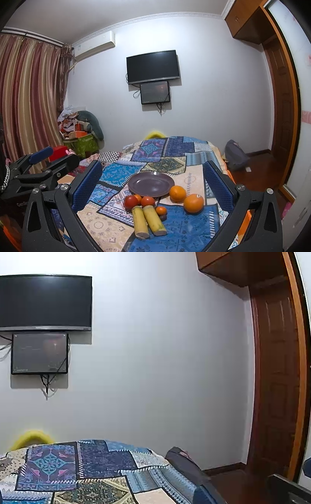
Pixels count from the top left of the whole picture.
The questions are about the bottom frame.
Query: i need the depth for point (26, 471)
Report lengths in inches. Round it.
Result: Roughly 24in
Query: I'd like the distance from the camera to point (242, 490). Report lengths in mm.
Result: Roughly 1858mm
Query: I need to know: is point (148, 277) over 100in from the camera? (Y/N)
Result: N
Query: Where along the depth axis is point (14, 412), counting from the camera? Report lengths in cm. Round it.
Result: Roughly 136cm
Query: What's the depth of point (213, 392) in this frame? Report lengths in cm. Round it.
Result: Roughly 216cm
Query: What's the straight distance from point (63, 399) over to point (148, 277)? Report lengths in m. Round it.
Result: Roughly 1.24m
